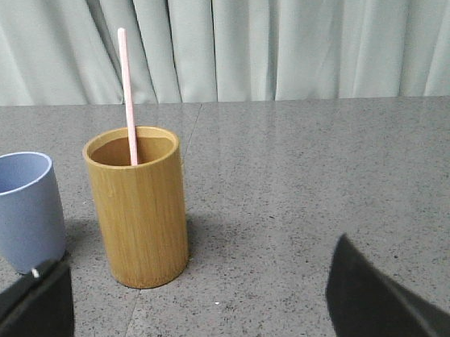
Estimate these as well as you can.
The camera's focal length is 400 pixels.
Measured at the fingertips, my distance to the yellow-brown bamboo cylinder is 8.3 inches.
